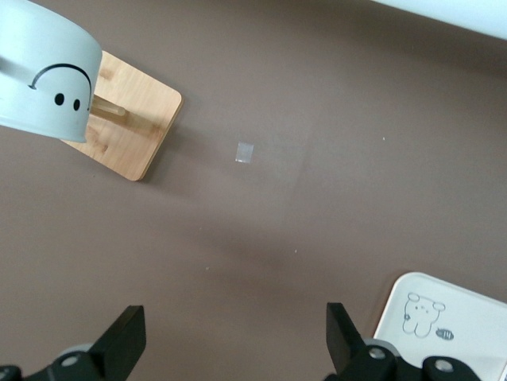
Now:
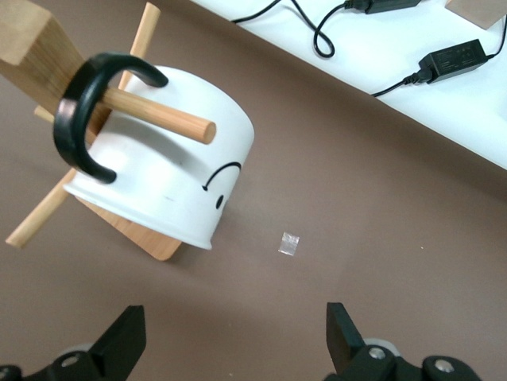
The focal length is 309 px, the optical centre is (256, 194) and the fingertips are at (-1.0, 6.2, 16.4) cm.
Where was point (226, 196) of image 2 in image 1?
[68, 94]
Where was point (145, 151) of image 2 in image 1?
out of view
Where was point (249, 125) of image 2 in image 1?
[74, 29]
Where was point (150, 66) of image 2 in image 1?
out of view
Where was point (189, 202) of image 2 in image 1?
[19, 99]
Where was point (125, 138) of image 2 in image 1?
out of view
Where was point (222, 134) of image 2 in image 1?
[33, 38]
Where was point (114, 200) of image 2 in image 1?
out of view
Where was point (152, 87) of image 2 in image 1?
out of view
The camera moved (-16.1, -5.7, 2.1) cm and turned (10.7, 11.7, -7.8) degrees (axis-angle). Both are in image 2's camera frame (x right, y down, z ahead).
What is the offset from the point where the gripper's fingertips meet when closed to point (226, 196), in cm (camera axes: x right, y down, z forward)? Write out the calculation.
Match in image 1: (68, 94)
Lens distortion: small
With the camera's turn undone = (68, 94) rotated by (-10.7, -11.7, 7.8) degrees = (-4, 113)
Disparity in x = -4 - 226 = -230 px
Pixels from centre = -4 - 256 = -260 px
Depth = (focal length · move right - pixels from centre · move ahead) / disparity = (309 · (-16.1) - (-260) · 2.1) / (-230) = (-4974.9 - (-546)) / (-230) = -4428.9 / (-230) = 19.3 cm
Right of the camera = (x - centre x) · depth / focal length = (226 - 256) · 19.3 / 309 = -1.9 cm
Down from the camera = (y - centre y) · depth / focal length = (196 - 194) · 19.3 / 309 = 0.1 cm
Offset = (right, down, depth) - fingertips = (-1.9, 0.1, 19.3) - (-1.0, 6.2, 16.4) = (-0.9, -6.1, 2.9) cm
Between the fingers? no
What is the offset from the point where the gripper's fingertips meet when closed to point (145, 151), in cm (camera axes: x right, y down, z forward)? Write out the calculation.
Match in image 1: out of view, so can't triangulate
Depth ≈ 15.7 cm
Right of the camera = (x - centre x) · depth / focal length = (145 - 256) · 15.7 / 309 = -5.6 cm
Down from the camera = (y - centre y) · depth / focal length = (151 - 194) · 15.7 / 309 = -2.2 cm
Offset = (right, down, depth) - fingertips = (-5.6, -2.2, 15.7) - (-1.0, 6.2, 16.4) = (-4.6, -8.4, -0.7) cm
Between the fingers? no
